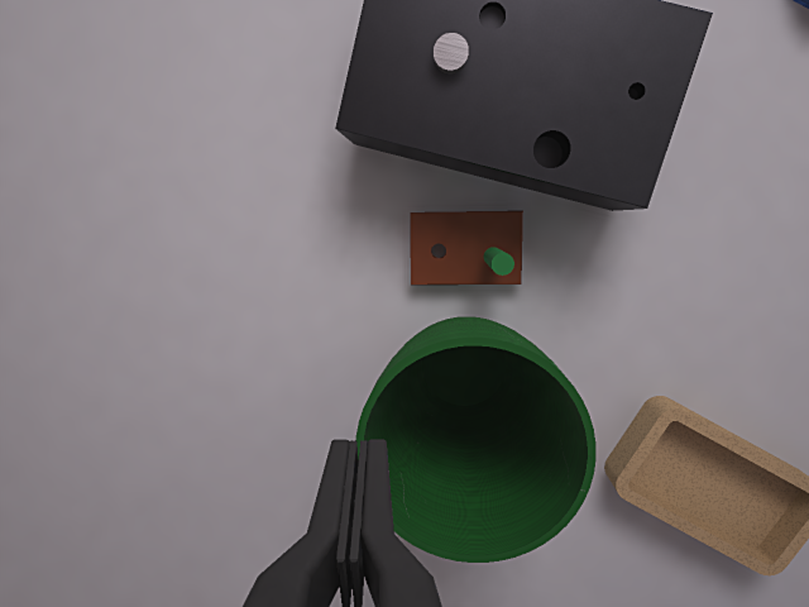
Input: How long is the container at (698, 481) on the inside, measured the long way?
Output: 96 millimeters
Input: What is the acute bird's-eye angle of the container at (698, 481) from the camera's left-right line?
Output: 28°
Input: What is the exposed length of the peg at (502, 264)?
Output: 54 millimeters
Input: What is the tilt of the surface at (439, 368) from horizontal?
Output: 0°
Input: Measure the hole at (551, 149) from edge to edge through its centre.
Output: 17 millimeters
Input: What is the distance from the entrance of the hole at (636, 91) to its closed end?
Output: 10 millimeters
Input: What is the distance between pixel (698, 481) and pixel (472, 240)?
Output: 199 millimeters
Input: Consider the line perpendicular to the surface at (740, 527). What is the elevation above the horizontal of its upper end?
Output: 90°
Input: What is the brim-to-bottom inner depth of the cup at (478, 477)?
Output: 121 millimeters
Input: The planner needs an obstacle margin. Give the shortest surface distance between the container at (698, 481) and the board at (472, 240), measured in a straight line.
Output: 106 millimeters
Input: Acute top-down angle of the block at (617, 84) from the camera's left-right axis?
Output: 14°
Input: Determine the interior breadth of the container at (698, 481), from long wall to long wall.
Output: 48 millimeters
